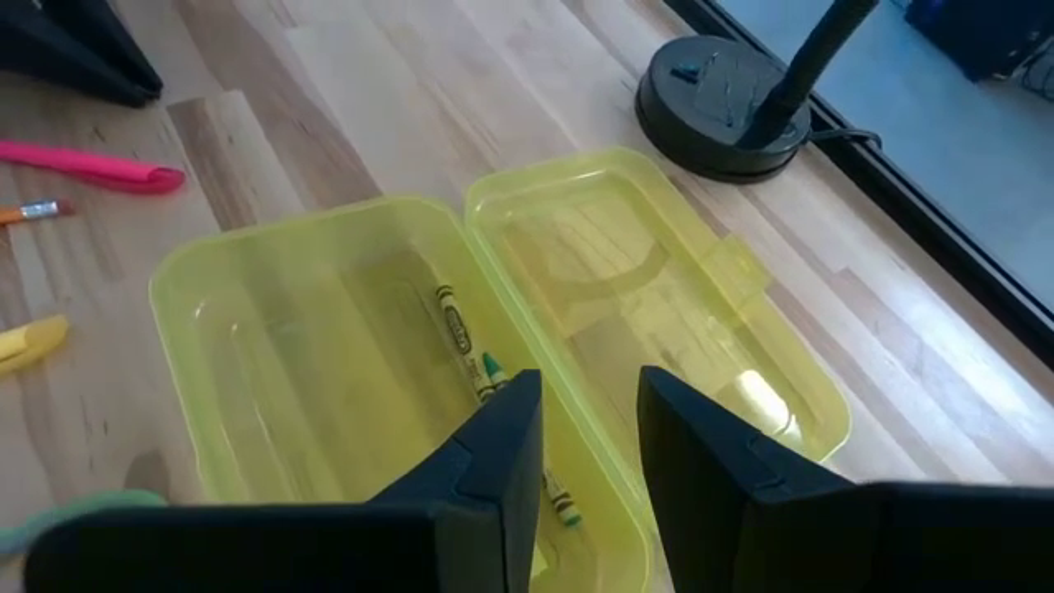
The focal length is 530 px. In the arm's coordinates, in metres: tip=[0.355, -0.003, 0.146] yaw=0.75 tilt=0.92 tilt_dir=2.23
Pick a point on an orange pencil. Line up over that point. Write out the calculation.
Orange pencil: pixel (50, 208)
Where the gripper would land: (521, 517)
Gap right in the image: about -0.250 m
Gap up in the image: about 0.140 m
Image right, in the arm's axes = (cos(yaw), sin(yaw)) = (cos(0.75), sin(0.75)) = (0.732, 0.682)
Image up, in the arm's axes = (-sin(yaw), cos(yaw)) = (-0.682, 0.732)
Move = gap right * image right + gap up * image up = -0.250 * (0.732, 0.682) + 0.140 * (-0.682, 0.732) = (-0.278, -0.068) m
Target = tip + move = (0.355, -0.003) + (-0.278, -0.068) = (0.077, -0.071) m
Distance to move = sqrt((-0.278)^2 + (-0.068)^2) = 0.286 m
Already lined up (within 0.02 m)? 0.286 >= 0.02, so no
